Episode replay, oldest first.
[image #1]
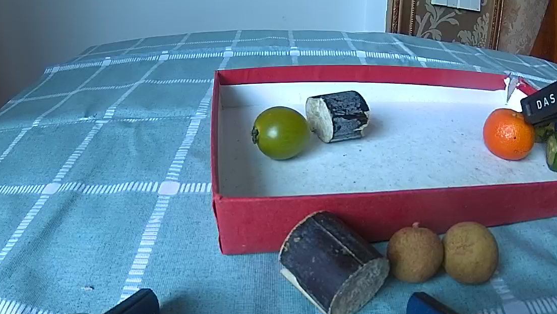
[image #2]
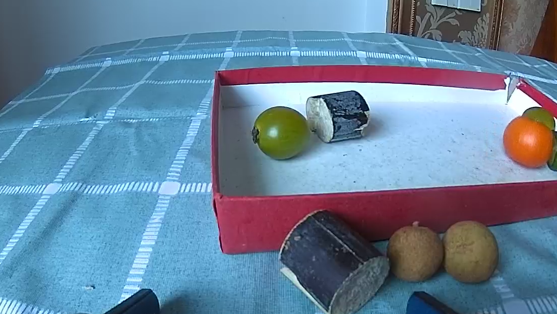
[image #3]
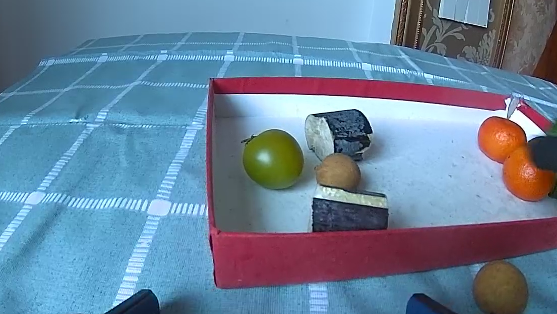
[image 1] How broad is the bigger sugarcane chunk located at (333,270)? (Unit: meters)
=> 0.044 metres, roughly.
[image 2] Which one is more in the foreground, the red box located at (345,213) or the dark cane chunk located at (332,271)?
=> It looks like the dark cane chunk is nearer.
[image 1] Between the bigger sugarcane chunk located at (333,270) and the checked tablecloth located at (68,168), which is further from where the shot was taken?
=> The checked tablecloth is deeper.
